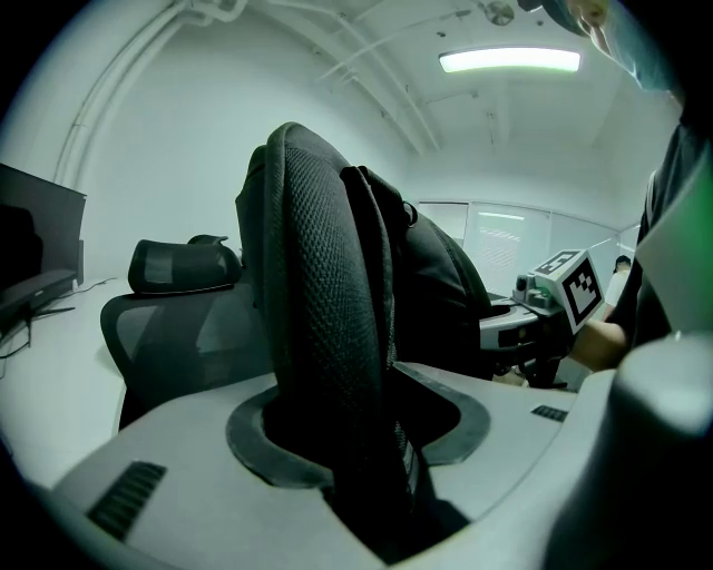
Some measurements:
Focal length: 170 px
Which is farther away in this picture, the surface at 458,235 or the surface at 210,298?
surface at 458,235
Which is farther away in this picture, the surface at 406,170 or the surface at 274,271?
surface at 406,170
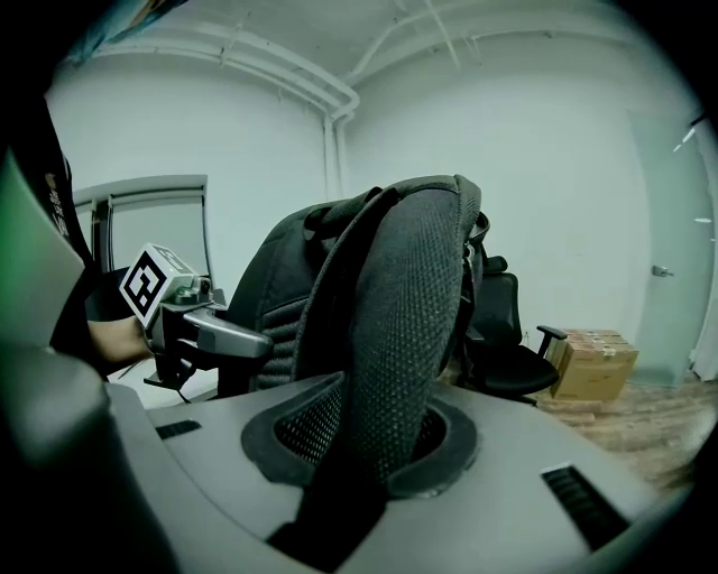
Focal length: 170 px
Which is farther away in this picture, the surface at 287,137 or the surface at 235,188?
surface at 287,137
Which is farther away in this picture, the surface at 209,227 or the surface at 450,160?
surface at 450,160
